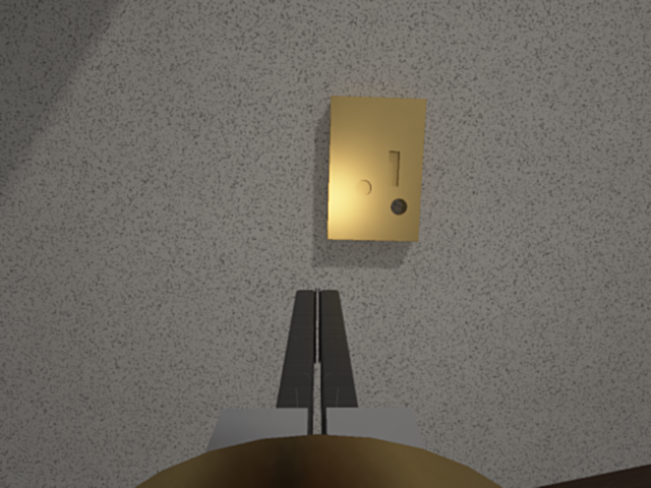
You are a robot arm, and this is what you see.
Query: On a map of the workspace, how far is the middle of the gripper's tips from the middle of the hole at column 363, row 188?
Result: 7 centimetres
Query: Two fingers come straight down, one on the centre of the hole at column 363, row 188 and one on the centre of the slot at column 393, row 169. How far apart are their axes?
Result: 3 centimetres
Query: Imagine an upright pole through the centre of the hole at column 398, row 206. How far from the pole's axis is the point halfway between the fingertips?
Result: 8 centimetres
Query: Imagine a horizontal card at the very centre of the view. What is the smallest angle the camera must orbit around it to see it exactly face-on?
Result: 7 deg
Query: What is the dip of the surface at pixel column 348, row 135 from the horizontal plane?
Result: 0 deg
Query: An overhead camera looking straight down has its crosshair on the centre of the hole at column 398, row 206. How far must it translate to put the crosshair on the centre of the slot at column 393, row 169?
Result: 3 centimetres
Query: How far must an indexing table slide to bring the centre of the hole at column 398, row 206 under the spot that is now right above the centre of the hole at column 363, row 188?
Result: 3 centimetres
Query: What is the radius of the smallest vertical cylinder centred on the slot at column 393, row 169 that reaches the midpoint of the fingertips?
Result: 9 centimetres
